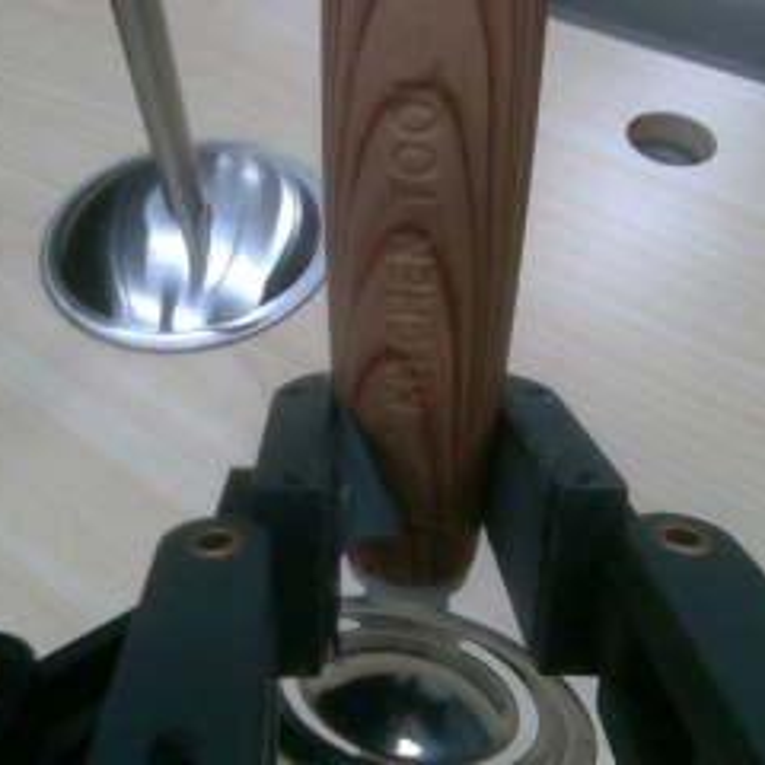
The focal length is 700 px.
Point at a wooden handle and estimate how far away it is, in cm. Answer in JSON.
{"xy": [428, 58], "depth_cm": 7.2}
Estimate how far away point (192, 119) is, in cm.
39.4
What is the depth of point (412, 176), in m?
0.077
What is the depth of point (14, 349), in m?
0.308
